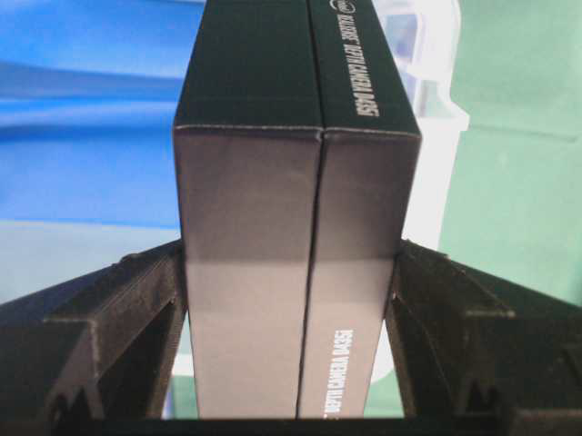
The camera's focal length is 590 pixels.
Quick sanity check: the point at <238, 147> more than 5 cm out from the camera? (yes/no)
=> Yes.
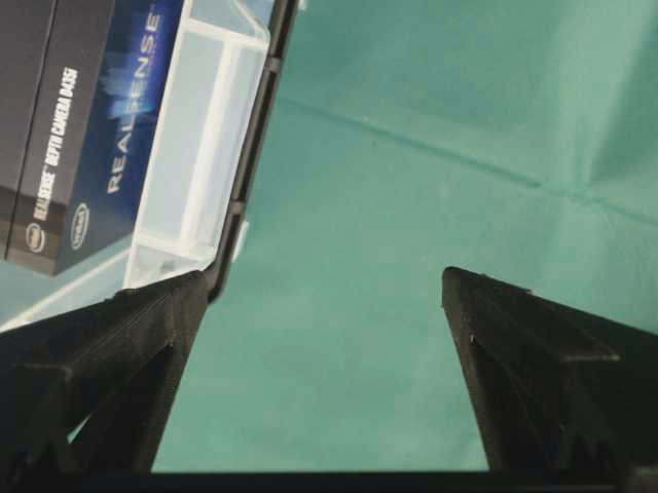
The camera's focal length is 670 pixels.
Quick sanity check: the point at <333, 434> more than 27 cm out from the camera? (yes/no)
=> Yes.
